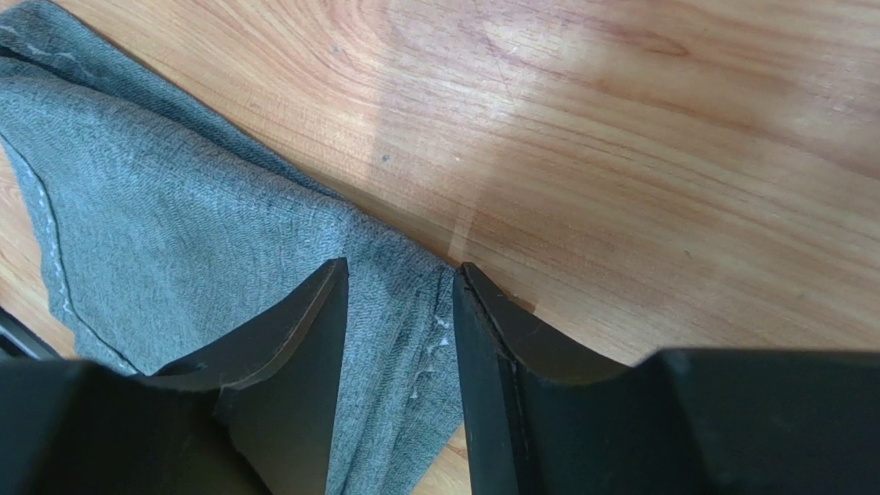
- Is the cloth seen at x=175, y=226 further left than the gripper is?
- yes
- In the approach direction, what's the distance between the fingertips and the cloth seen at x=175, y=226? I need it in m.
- approx. 0.053 m
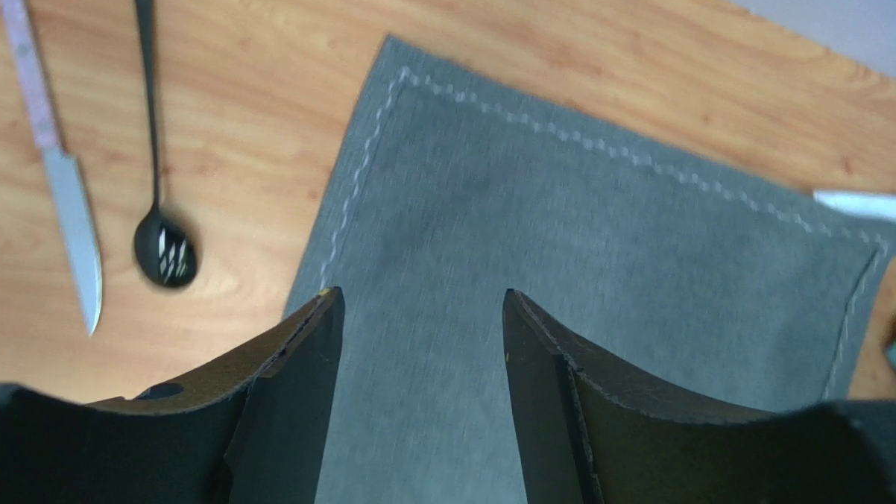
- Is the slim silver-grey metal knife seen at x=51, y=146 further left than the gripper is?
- yes
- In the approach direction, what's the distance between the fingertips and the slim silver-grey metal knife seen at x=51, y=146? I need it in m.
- approx. 0.156 m
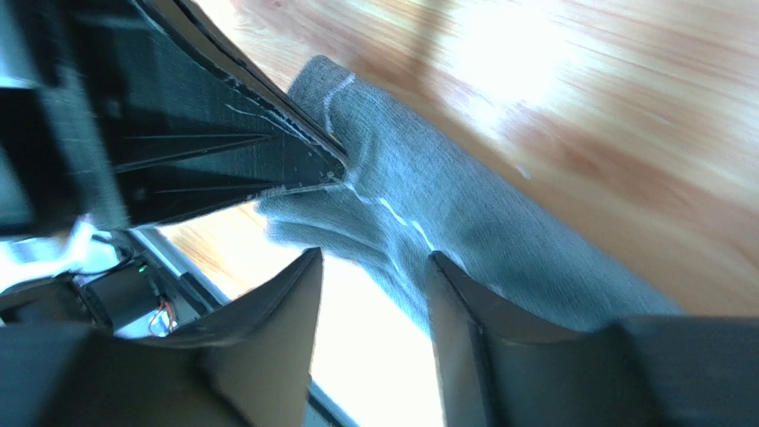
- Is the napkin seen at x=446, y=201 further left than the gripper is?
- no
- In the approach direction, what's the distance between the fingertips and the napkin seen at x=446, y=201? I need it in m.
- approx. 0.021 m
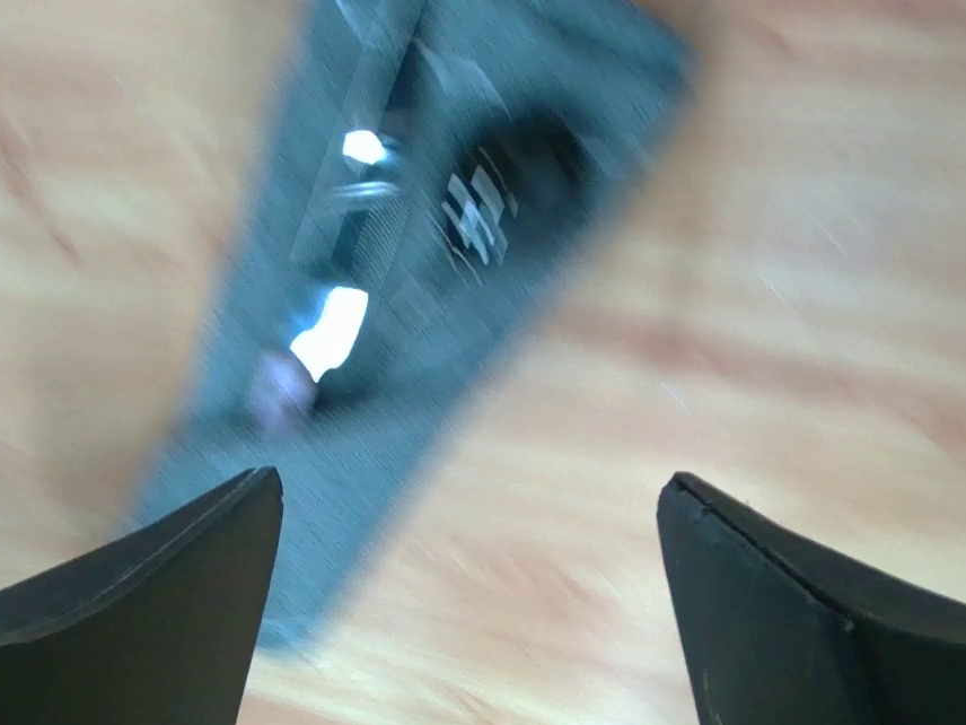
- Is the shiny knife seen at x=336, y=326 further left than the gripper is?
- yes
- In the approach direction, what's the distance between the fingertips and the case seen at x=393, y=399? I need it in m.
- approx. 0.065 m
